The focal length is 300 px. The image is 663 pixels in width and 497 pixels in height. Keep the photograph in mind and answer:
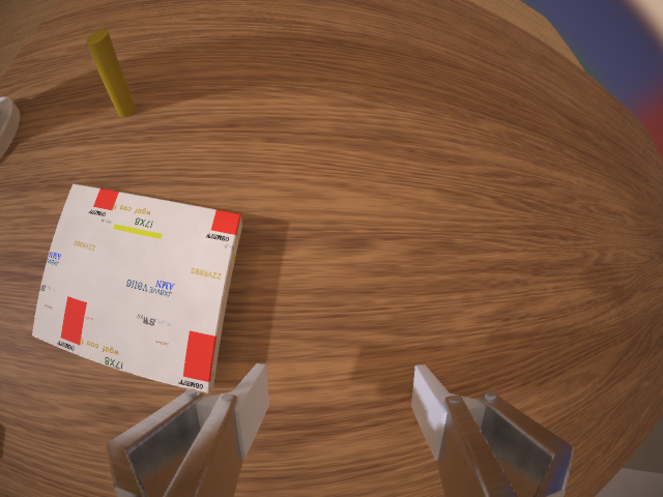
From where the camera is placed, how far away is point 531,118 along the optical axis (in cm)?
34.2

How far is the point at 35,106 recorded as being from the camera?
178 mm

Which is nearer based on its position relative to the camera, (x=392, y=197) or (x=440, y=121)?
(x=392, y=197)

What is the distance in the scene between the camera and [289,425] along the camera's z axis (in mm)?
174

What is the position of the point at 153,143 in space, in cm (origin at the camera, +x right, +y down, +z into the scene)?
(-14.1, -8.3, 20.2)

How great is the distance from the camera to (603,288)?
0.294m

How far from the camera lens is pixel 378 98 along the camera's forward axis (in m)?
0.268

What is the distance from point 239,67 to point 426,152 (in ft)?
0.634

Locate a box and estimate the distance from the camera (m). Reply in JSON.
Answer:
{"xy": [139, 285], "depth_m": 0.153}

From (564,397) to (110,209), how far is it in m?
0.445

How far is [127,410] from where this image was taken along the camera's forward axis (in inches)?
5.85

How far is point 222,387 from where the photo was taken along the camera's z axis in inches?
6.71

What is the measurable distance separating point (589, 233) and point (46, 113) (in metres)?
0.661

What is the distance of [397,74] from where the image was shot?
28.7 centimetres

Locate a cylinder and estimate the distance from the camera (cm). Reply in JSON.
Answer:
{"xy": [111, 71], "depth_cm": 15.3}

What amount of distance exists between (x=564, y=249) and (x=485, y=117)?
18.3 cm

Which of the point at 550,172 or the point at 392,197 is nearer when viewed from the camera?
the point at 392,197

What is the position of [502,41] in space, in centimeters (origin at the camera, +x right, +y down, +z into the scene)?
(31.8, -38.3, 40.6)

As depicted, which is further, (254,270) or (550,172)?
(550,172)
